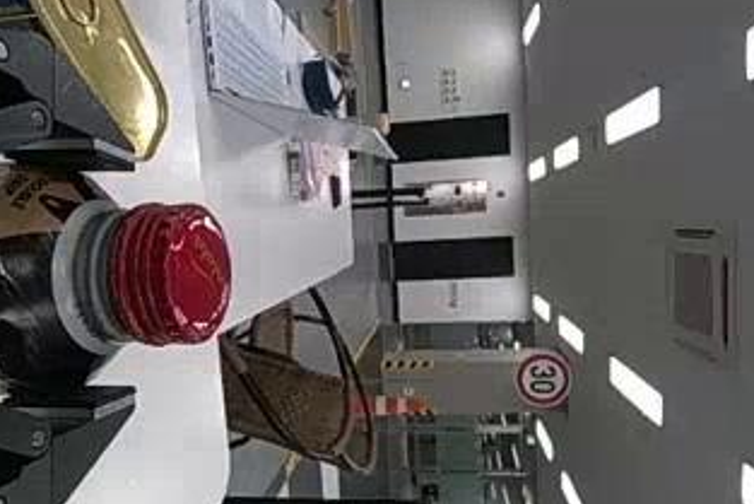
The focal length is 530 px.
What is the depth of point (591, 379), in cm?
589.4
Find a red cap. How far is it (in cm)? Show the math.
Location: (172, 254)
Edges: (171, 206), (171, 343)
Size in pixels = 343 − 206 = 137 px
Real size ≈ 3.5 cm
Distance from the camera = focal length × real size ÷ size in pixels = 530 × 3.5 ÷ 137 = 13.5 cm
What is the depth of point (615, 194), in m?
4.93
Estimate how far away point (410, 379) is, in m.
6.45
